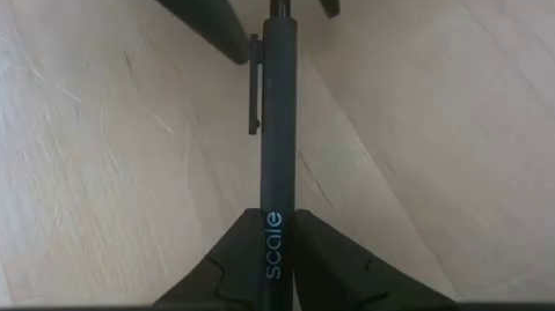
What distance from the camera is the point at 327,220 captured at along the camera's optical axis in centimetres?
11.2

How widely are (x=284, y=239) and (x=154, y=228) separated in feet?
0.16

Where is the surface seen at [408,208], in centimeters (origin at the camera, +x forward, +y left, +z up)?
(10.8, -3.6, -1.5)

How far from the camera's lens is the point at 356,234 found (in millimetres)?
110

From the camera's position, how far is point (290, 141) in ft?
0.35

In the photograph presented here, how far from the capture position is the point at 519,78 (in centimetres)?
10.8

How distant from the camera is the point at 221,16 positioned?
0.369ft

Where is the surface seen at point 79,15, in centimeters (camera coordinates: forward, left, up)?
(15.0, 8.1, 5.8)

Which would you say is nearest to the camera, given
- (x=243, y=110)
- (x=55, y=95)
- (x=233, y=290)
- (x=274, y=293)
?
(x=233, y=290)

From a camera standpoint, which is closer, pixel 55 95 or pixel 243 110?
pixel 243 110

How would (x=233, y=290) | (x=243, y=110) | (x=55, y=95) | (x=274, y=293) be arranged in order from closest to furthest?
1. (x=233, y=290)
2. (x=274, y=293)
3. (x=243, y=110)
4. (x=55, y=95)

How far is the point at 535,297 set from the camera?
0.10 meters

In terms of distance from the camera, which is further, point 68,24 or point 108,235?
point 68,24

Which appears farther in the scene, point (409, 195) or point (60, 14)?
point (60, 14)

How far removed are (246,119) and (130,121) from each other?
0.146ft

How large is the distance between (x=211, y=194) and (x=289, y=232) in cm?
3.3

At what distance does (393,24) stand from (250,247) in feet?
0.27

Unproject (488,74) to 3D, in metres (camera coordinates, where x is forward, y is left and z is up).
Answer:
(0.110, -0.058, 0.023)

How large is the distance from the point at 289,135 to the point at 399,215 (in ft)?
0.12

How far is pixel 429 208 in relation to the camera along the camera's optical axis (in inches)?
4.21

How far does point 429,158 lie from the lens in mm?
110

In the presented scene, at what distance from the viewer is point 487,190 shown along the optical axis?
105 mm

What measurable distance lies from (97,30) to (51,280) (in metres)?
0.10
